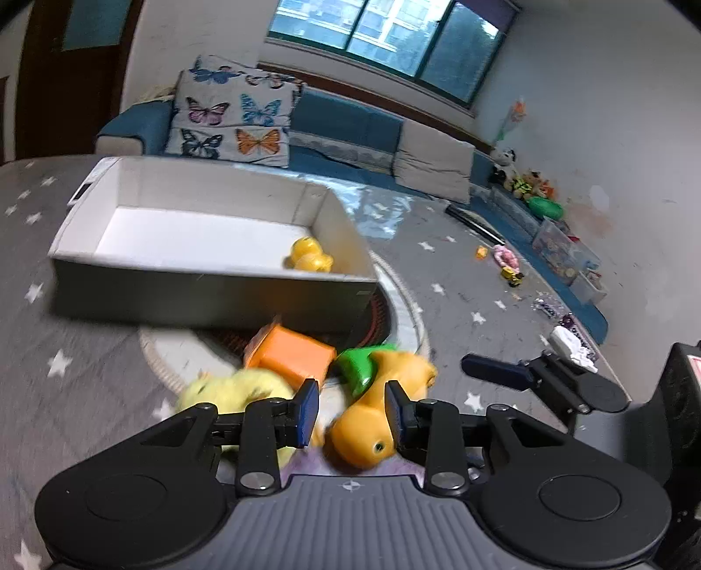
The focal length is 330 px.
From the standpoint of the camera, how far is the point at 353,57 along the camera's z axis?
2092mm

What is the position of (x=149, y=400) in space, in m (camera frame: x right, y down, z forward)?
(-0.151, 0.068, 0.200)

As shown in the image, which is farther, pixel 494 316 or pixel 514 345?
pixel 494 316

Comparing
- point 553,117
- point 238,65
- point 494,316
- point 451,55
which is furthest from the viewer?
point 451,55

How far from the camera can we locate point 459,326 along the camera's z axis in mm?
411

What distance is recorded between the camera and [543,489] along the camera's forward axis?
0.051 meters

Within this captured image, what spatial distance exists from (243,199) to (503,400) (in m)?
0.403

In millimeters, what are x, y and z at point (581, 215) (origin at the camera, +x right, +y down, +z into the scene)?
(1622, -663, 1832)

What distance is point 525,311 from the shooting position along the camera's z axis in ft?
1.721

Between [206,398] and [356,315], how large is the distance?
17.7cm

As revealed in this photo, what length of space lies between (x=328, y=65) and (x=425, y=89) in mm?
922

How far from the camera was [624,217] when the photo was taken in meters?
1.529

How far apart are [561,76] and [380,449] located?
9.921 feet

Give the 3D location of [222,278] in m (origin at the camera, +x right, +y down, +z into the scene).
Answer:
(-0.098, -0.022, 0.232)

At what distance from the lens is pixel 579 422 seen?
0.500 feet

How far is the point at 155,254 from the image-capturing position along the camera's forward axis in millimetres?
298

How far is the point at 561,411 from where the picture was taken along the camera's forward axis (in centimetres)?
17.7

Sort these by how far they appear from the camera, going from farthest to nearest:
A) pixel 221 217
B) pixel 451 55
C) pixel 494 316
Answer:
pixel 451 55, pixel 494 316, pixel 221 217

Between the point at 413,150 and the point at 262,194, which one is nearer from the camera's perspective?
the point at 262,194

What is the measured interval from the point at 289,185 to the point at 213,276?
21.4cm

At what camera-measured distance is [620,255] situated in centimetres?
159.0

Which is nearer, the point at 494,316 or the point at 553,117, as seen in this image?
the point at 494,316

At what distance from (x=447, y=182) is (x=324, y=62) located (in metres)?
1.340
